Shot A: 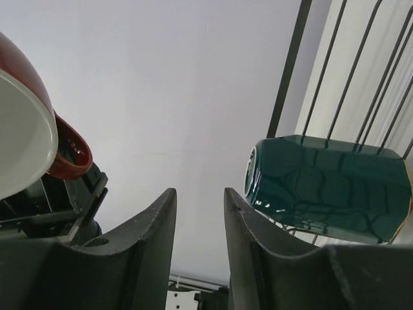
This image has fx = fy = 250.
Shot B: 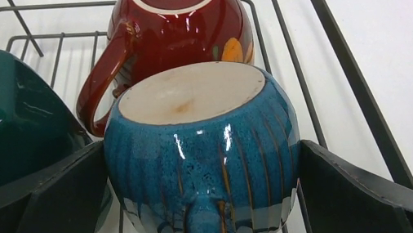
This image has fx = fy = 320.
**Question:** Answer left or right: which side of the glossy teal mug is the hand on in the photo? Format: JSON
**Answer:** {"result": "right"}

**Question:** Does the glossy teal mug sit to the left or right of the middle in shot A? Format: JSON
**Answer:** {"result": "right"}

